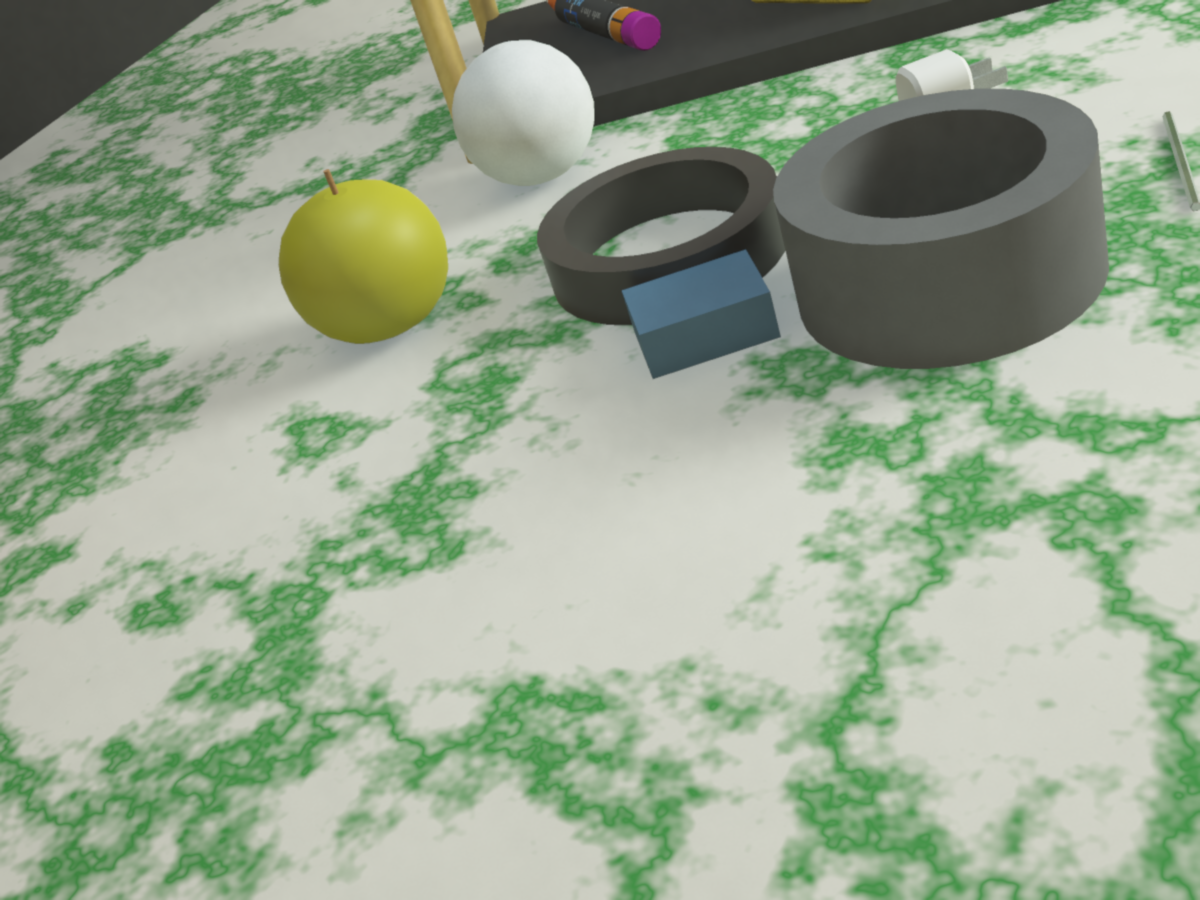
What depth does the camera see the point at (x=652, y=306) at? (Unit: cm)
52.9
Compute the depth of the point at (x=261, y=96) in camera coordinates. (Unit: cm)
90.7
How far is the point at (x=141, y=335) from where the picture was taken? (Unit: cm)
67.4
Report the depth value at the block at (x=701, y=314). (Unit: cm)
51.5
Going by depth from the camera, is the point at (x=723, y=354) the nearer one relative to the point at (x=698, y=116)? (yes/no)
yes
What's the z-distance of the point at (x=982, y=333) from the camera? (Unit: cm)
47.4
